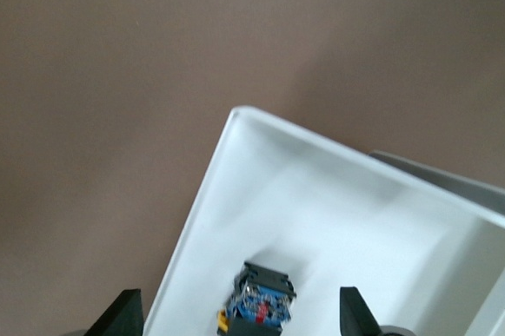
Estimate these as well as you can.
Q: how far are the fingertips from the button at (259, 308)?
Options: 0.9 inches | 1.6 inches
1.6 inches
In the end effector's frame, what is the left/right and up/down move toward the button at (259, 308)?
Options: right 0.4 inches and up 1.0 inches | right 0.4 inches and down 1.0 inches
right 0.4 inches and down 1.0 inches
